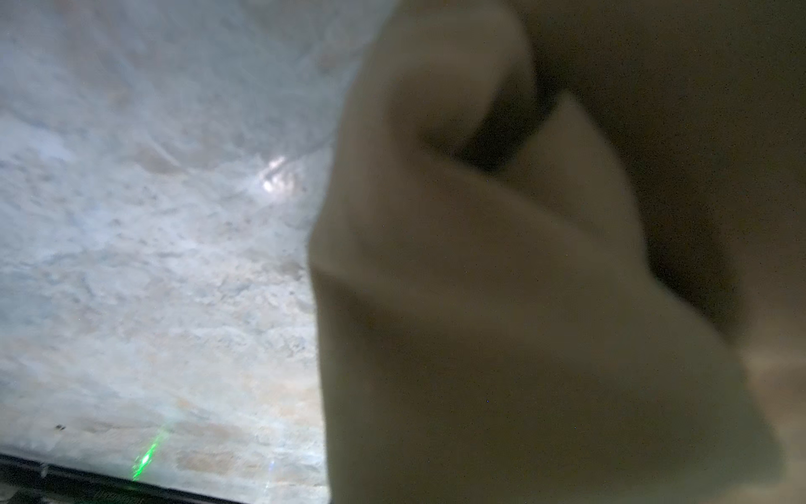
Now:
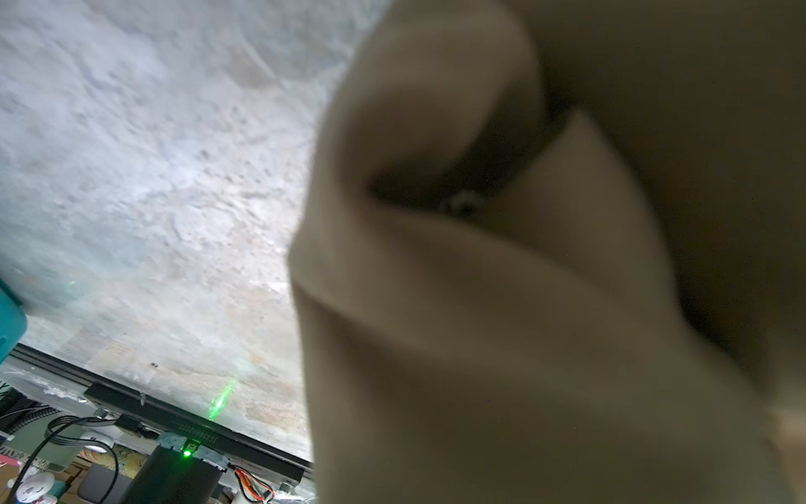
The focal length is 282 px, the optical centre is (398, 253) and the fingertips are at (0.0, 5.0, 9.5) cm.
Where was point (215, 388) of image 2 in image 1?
[139, 442]
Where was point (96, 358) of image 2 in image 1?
out of view
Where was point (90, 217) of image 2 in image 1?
out of view
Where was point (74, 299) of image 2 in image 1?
out of view
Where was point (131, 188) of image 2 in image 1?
[35, 251]
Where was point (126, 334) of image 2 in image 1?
[23, 396]
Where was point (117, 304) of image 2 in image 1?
[13, 365]
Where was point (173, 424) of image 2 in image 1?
[85, 494]
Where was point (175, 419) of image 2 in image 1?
[88, 487]
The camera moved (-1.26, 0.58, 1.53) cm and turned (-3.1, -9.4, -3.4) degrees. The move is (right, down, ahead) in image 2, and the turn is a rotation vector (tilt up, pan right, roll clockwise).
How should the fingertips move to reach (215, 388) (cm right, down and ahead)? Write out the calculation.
Same point in image 1: (139, 442)
Lens distortion: small
Without the rotation = (139, 442) rotated by (3.1, 9.4, 3.4) degrees = (211, 388)
Disparity in x = 211 - 215 = -4 px, too small to triangulate
Depth: about 18.2 cm
Right of the camera: about -11.8 cm
Down from the camera: about 8.1 cm
From the fingertips = (right, down, depth) - fingertips = (-11.8, 8.1, 18.2) - (0.0, 5.0, 9.5) = (-11.8, 3.1, 8.7) cm
Between the fingers? no
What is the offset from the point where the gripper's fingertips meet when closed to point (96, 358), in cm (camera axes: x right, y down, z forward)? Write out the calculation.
Same point in image 1: out of view, so can't triangulate
Depth: about 21.8 cm
Right of the camera: about -23.5 cm
Down from the camera: about 7.5 cm
From the fingertips = (right, down, depth) - fingertips = (-23.5, 7.5, 21.8) - (0.0, 5.0, 9.5) = (-23.5, 2.5, 12.3) cm
Between the fingers? no
